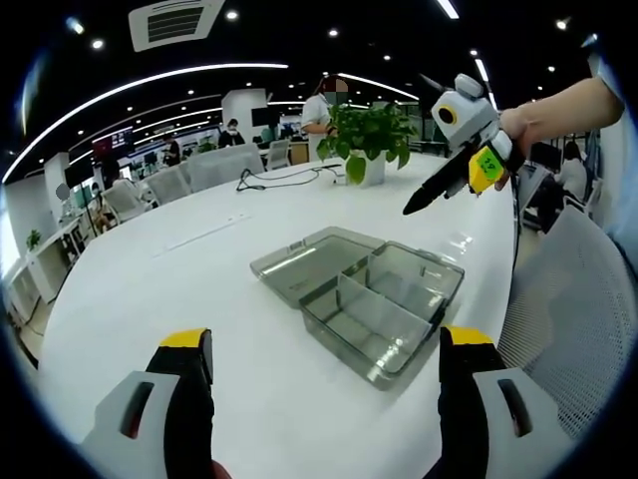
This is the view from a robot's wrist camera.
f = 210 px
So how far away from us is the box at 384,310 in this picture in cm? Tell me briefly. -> Its depth is about 20.9cm.
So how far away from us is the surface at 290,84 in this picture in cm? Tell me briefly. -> Its depth is about 445.1cm.
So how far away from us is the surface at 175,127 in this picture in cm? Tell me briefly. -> Its depth is about 407.1cm.
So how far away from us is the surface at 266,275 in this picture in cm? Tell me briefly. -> Its depth is about 26.5cm.
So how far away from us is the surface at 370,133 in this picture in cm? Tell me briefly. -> Its depth is about 60.0cm.
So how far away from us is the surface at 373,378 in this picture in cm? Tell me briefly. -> Its depth is about 15.9cm.
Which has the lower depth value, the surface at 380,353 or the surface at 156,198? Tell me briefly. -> The surface at 380,353, it seems.
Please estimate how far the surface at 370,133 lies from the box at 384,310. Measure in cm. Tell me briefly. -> Straight line: 57.3cm.
